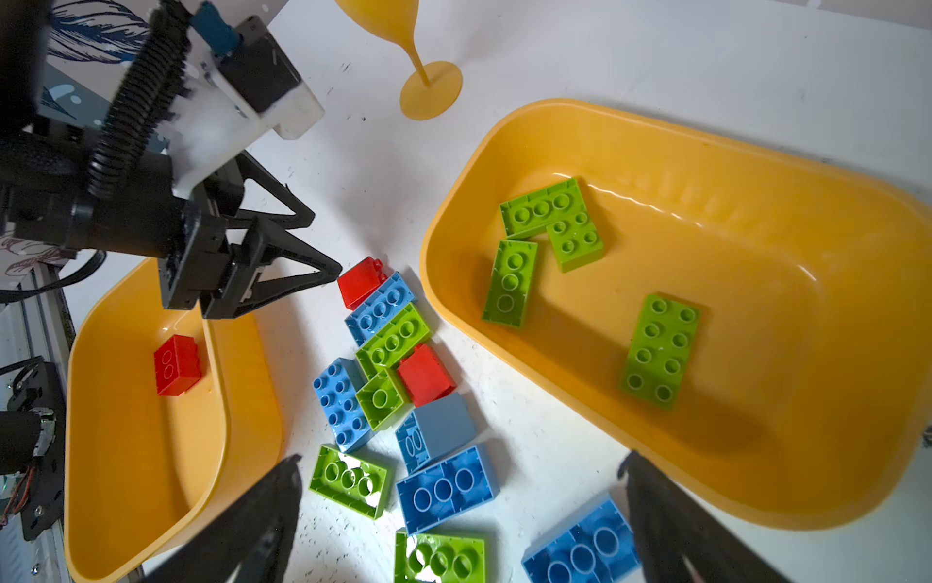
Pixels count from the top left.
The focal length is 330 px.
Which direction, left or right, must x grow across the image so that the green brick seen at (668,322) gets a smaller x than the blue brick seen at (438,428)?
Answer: left
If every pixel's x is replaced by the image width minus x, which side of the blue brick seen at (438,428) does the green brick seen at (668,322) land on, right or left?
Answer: left
